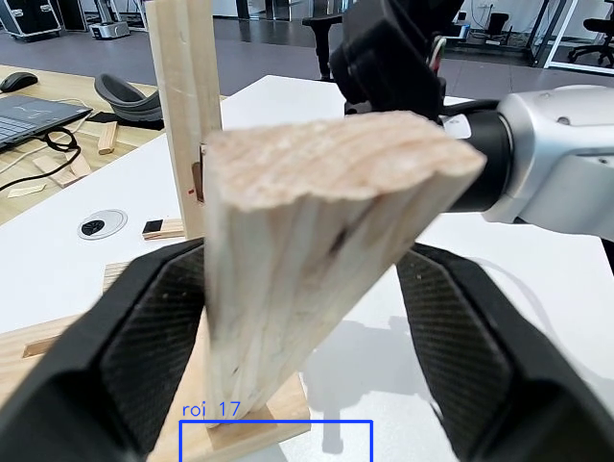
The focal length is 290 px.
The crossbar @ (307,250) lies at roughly 63 mm from the camera.
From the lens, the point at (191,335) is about 81 mm away.
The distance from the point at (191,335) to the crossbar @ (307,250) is 45 mm.
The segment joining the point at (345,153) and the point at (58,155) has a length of 646 mm.
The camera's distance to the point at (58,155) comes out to 514 mm.
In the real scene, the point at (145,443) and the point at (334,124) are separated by 83 mm, point to point.
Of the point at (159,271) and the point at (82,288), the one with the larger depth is the point at (82,288).
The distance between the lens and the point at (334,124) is 71 mm.
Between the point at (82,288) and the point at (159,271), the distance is 307 mm.
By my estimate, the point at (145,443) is 62 mm from the camera.
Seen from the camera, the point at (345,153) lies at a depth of 63 mm.
